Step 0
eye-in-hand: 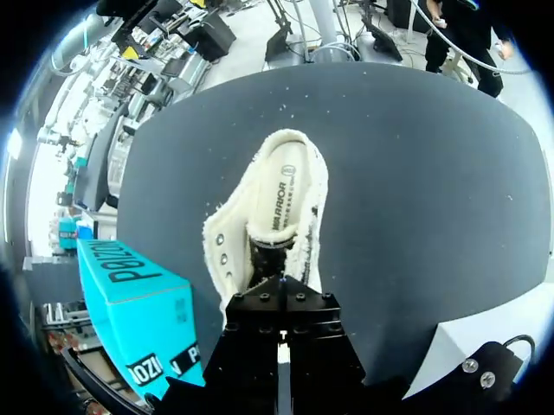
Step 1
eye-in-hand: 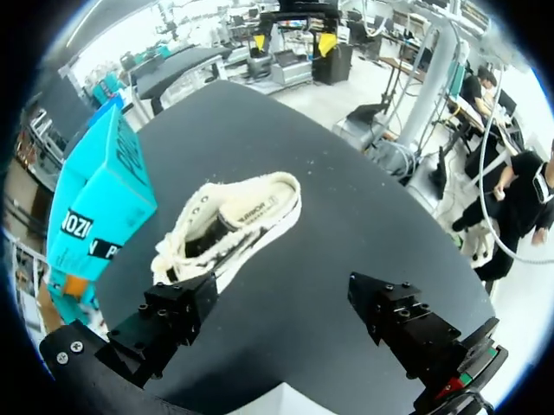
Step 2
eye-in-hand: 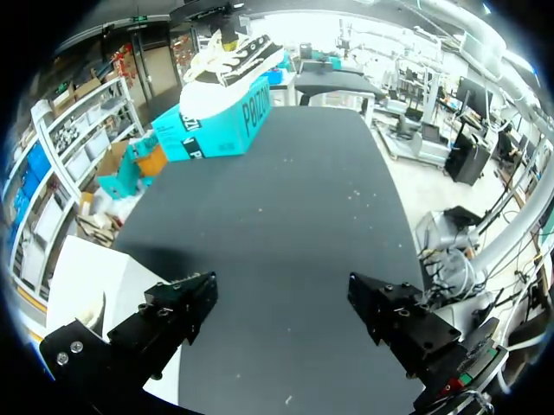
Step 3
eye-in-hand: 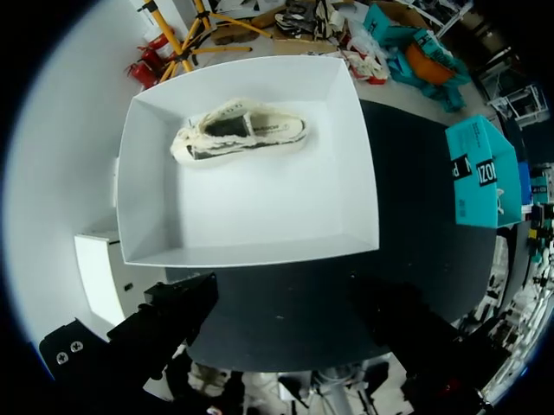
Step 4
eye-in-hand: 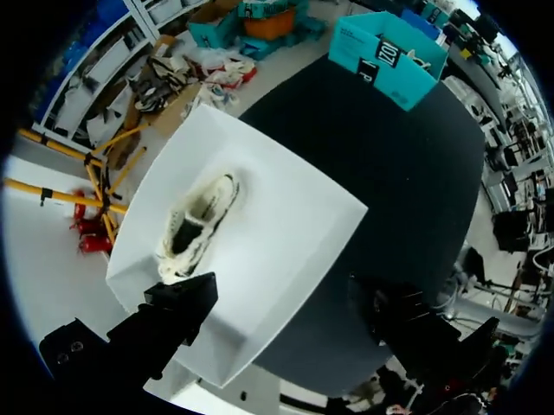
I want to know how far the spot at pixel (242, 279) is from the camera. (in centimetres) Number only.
34.1
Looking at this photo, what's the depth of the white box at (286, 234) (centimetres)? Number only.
34.7
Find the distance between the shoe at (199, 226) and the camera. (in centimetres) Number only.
27.3
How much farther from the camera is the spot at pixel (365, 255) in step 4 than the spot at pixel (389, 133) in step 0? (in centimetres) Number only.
16.3
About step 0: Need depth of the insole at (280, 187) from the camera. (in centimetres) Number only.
18.8
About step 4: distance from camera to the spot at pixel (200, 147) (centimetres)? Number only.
30.2
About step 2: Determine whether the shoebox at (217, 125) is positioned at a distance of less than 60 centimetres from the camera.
yes
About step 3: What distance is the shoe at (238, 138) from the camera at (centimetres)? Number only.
24.2
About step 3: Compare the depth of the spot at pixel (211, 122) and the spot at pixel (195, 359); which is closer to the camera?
spot at pixel (211, 122)
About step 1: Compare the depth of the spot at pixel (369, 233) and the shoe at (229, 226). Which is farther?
spot at pixel (369, 233)
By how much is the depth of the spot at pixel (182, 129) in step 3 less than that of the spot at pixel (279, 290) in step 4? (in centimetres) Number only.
8.3
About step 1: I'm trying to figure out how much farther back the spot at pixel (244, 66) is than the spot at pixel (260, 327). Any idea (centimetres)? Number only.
192.4
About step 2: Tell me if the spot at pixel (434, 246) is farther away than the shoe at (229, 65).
yes
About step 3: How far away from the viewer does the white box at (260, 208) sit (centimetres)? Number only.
34.0
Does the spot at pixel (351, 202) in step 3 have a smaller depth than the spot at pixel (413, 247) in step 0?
no
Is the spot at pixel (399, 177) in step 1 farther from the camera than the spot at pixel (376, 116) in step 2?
no
